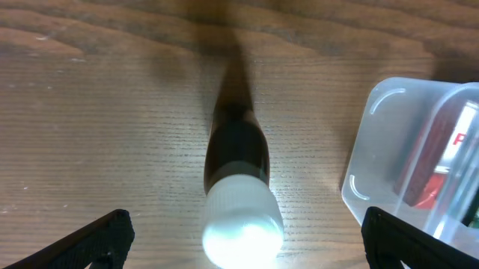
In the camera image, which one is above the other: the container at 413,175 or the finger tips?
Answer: In the camera image, the container at 413,175 is above the finger tips.
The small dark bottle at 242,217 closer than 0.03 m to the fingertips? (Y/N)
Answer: Y
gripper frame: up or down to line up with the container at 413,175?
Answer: Move down.
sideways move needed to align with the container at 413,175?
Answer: Maybe 13.4 cm right.
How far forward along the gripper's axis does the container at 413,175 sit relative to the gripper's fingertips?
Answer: About 8.4 cm, forward only.
